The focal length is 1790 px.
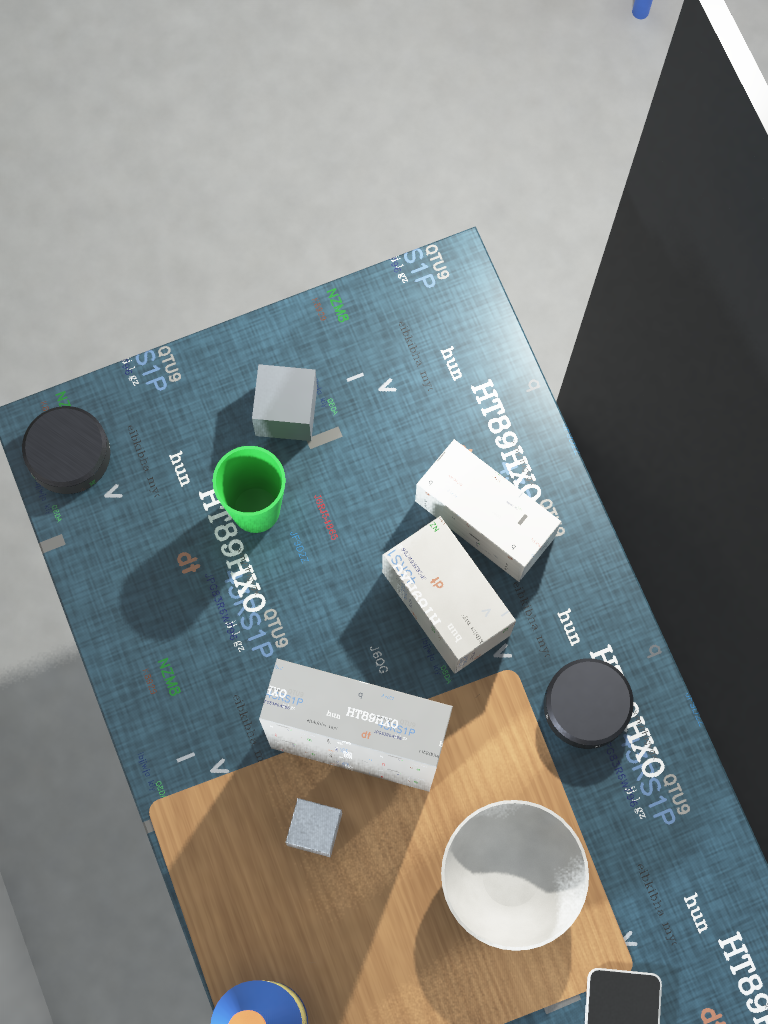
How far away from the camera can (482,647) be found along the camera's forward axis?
172.2cm

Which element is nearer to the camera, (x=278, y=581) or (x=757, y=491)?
(x=278, y=581)

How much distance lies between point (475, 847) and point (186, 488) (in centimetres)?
46.2

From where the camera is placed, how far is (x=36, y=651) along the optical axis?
8.711ft

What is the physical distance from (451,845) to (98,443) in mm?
530

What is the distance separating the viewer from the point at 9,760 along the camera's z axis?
2.613 m

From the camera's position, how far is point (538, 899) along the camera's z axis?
5.597 feet

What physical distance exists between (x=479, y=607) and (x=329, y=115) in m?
1.397

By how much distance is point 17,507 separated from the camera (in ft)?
8.897

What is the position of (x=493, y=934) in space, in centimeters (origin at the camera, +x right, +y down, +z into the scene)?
(10.3, 39.7, 167.6)

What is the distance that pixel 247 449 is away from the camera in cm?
171.5

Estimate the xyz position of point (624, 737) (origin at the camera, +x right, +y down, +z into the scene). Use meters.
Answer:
(0.236, 0.221, 1.753)

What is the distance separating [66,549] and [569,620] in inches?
20.08

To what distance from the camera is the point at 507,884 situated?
1710mm

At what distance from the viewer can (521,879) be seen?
1.712 m

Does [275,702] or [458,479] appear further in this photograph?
[458,479]

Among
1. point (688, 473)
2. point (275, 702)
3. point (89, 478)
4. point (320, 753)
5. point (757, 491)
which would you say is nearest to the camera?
point (275, 702)
